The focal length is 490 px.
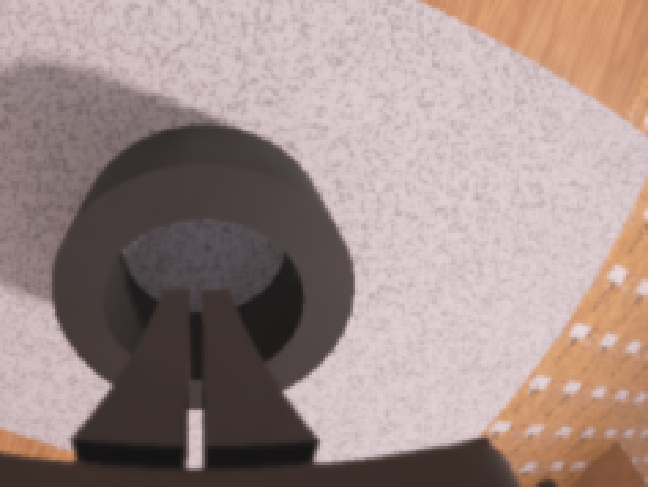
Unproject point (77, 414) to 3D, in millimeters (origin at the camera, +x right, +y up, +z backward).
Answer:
(-140, -110, -258)

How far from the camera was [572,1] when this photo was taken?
20.5cm

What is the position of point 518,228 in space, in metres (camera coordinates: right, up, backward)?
(0.108, 0.004, -0.257)

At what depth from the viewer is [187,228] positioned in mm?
211

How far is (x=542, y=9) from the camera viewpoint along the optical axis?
0.20m

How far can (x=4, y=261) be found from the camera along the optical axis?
7.85 inches

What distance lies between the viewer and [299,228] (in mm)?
169

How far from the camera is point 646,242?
5.306 ft

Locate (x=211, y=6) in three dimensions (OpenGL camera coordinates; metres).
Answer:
(-0.041, 0.091, -0.168)

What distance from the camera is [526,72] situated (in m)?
0.21

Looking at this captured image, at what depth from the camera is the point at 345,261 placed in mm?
180

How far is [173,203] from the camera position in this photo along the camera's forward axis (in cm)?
15.4
